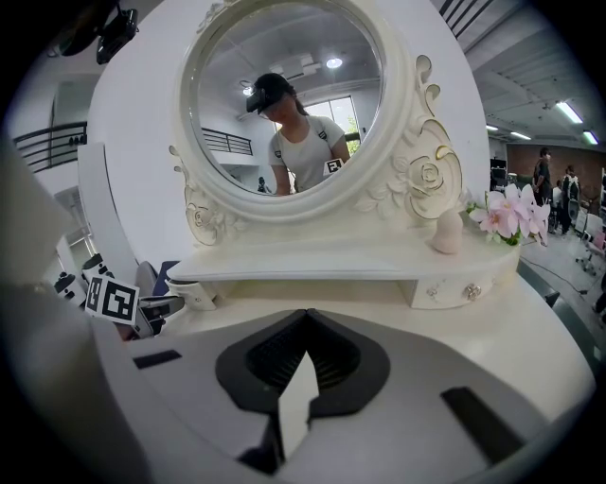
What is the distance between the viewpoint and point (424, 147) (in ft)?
0.567

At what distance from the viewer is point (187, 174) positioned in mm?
290

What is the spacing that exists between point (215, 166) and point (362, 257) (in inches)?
14.74

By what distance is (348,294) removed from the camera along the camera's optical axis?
25.2cm

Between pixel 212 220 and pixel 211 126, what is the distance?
15.851 ft

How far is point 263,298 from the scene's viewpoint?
0.963ft

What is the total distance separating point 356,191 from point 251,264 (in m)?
0.225

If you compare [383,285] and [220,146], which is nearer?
[383,285]

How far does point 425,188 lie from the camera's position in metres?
0.193

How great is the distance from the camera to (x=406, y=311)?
18.6 centimetres

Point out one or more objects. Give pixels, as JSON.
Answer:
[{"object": "figurine", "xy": [446, 233]}]

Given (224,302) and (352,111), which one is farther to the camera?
(352,111)

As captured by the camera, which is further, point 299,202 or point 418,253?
point 299,202

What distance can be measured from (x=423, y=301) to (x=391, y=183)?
7.74 inches

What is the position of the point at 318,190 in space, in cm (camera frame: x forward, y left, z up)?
(24.3, -2.3, 8.9)

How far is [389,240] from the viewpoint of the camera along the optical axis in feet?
0.733

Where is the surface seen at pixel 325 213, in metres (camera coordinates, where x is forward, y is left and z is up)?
(0.264, -0.037, 0.052)

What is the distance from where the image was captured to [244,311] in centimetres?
26.9
